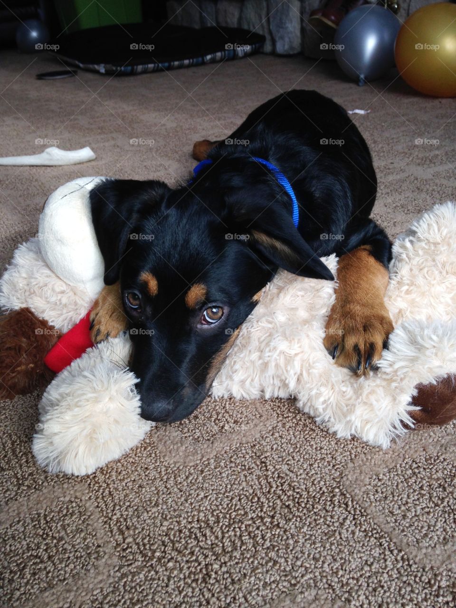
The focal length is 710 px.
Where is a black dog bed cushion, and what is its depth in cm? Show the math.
Pixel: (153, 47)
Endpoints: (56, 50), (262, 43)
Size in pixels = √((262 − 56)² + (50 − 43)²) = 206 px
True size ≈ 86.9 cm
Distance = focal length × true size / size in pixels = 710 × 86.9 / 206 = 299.5 cm
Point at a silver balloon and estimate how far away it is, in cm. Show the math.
Pixel: (366, 42)
Endpoints: (358, 83), (376, 5)
Size in pixels = √((376 − 358)² + (83 − 5)²) = 80 px
True size ≈ 24.6 cm
Distance = focal length × true size / size in pixels = 710 × 24.6 / 80 = 218.3 cm
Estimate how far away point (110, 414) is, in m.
0.78
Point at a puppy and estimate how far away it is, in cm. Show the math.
Pixel: (241, 248)
Endpoints: (95, 340), (370, 156)
Size in pixels = √((370 − 95)² + (340 − 156)²) = 331 px
True size ≈ 40.8 cm
Distance = focal length × true size / size in pixels = 710 × 40.8 / 331 = 87.5 cm
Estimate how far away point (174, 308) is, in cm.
83.0
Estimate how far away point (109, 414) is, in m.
0.78
